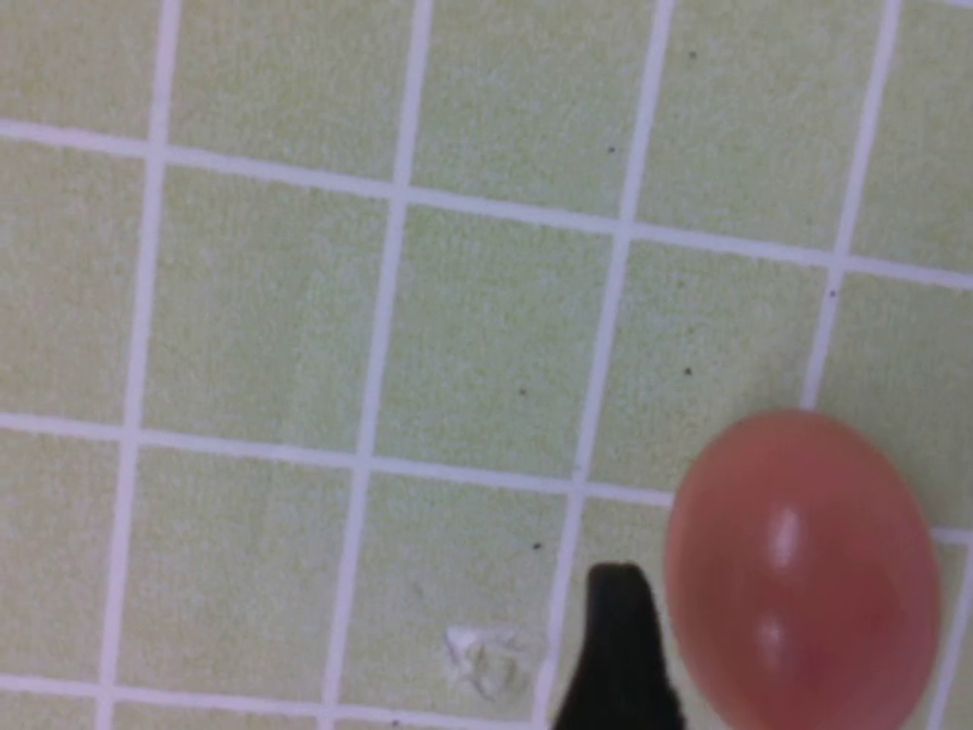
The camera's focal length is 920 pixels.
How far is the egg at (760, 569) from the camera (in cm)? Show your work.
Real size ≈ 4.3 cm
Edges: (665, 569), (937, 569)
Size in the image = 937 - 665 = 272 px
Distance from the camera = focal length × real size / size in the image = 920 × 4.3 / 272 = 14.5 cm
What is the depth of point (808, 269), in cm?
17.0
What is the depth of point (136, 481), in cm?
16.6
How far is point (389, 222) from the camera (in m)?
0.161
